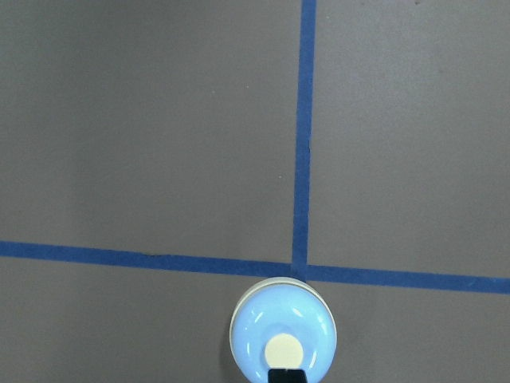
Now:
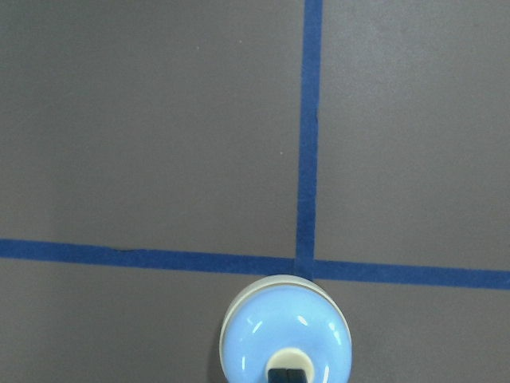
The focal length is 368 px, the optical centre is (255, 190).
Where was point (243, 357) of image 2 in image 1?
[248, 342]
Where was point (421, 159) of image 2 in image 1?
[396, 182]
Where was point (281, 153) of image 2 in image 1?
[280, 177]
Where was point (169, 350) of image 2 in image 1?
[188, 337]
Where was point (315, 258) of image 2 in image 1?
[307, 263]
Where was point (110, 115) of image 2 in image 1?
[142, 146]
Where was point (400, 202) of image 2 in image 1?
[378, 217]
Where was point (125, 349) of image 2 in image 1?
[153, 336]
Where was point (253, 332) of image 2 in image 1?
[256, 321]
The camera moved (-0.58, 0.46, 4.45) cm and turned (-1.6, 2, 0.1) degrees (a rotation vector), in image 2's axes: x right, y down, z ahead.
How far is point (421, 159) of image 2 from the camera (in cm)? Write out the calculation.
In image 1: (396, 182)
Lens distortion: small
With the camera's turn undone = (396, 182) rotated by (1.6, -2, -0.1) degrees = (382, 172)
Disparity in x = 382 - 421 = -39 px
Pixels from centre = 382 - 255 = 127 px
Depth = (focal length × move right - pixels from centre × move ahead) / disparity = (368 × (-0.58) - 127 × 4.45) / (-39) = (-213.44 - 565.15) / (-39) = -778.59 / (-39) = 20.0 cm
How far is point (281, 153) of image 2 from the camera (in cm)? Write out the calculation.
In image 1: (280, 177)
Lens distortion: small
With the camera's turn undone = (280, 177) rotated by (1.6, -2, -0.1) degrees = (267, 167)
Disparity in x = 267 - 281 = -14 px
Pixels from centre = 267 - 255 = 12 px
Depth = (focal length × move right - pixels from centre × move ahead) / disparity = (368 × (-0.58) - 12 × 4.45) / (-14) = (-213.44 - 53.4) / (-14) = -266.84 / (-14) = 19.1 cm
